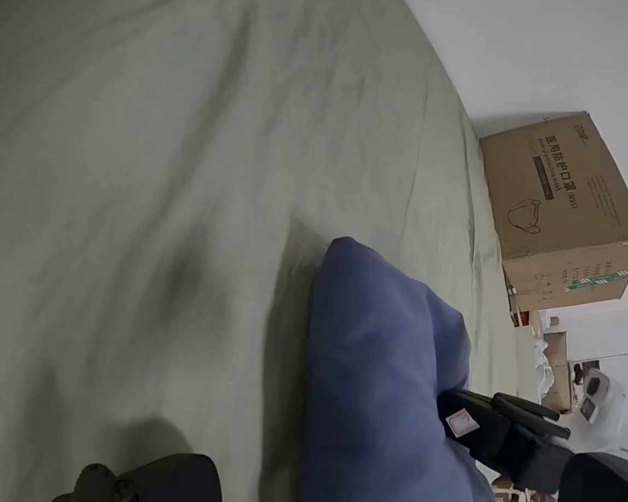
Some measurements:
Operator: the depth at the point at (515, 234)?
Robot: 847 mm
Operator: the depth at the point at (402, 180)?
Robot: 312 mm
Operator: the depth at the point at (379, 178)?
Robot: 272 mm
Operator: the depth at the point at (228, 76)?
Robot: 162 mm
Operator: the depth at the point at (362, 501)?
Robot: 100 mm
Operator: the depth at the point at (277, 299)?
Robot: 154 mm
